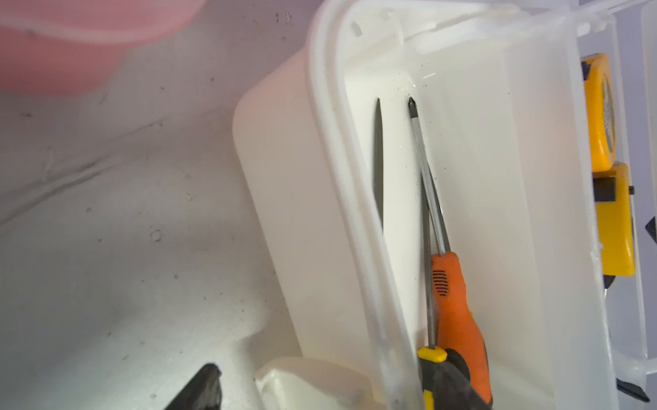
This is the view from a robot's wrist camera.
Input: How far apart are the white latch at (x=317, y=409) and the spot at (x=384, y=127) in real space, point to point?
Output: 14.2 cm
Input: What's the z-distance of the spot at (x=419, y=333) from the camera?
Output: 21.4 cm
Input: Distance, the spot at (x=419, y=333) to the spot at (x=225, y=187)?
Output: 15.6 cm
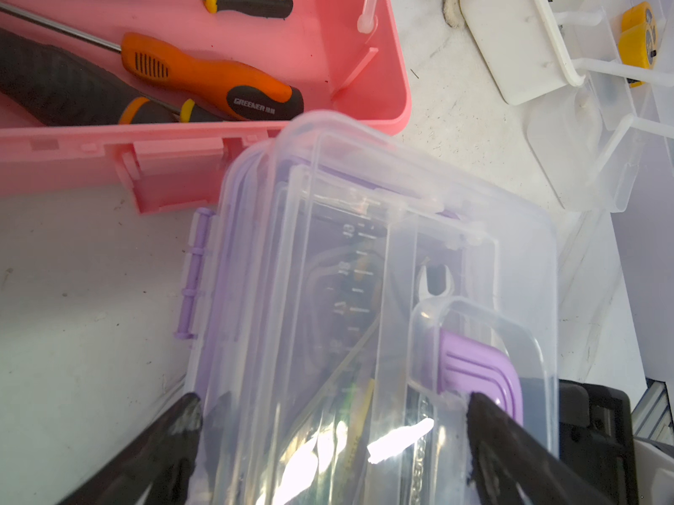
Input: How far apart are the pink toolbox at (x=157, y=152) and the spot at (x=113, y=69) in real space, point to point?
Output: 9.7 cm
Input: What's the z-distance of the pink toolbox at (x=157, y=152) from the camera?
Output: 11.4 cm
Input: Distance, the spot at (x=117, y=105) to the spot at (x=641, y=223)?
Output: 72.4 cm
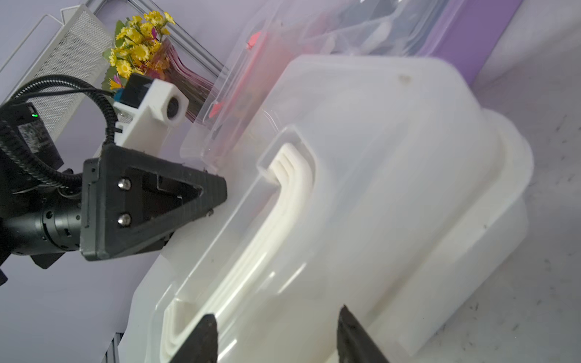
Input: How far apart are the spot at (x=39, y=233) and the handle at (x=265, y=240) in real space, point to point?
Output: 21.2 cm
Input: What's the z-distance of the handle at (x=265, y=240) from the camera?
Output: 10.3 cm
Input: Distance, the spot at (x=504, y=263) to the lid at (x=364, y=161)?
Output: 12.4 cm
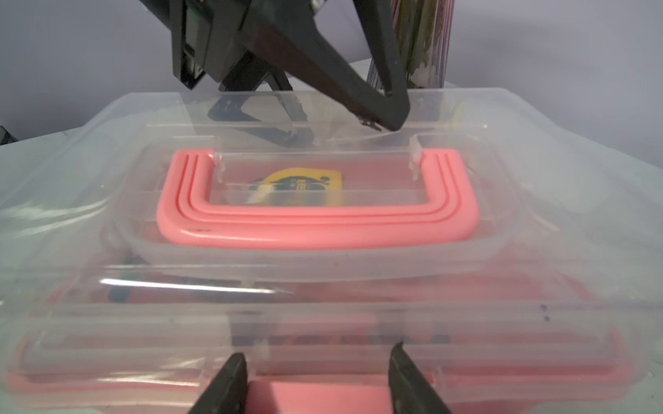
Input: How far apart are the spot at (x=22, y=64) and the handle at (x=317, y=227) in real space, point to point?
Output: 52.8 cm
Input: What's the z-distance of the handle at (x=317, y=227) from the camera?
Output: 10.5 cm
Input: Distance, the spot at (x=422, y=77) to the spot at (x=520, y=88)?
Output: 24.3 cm
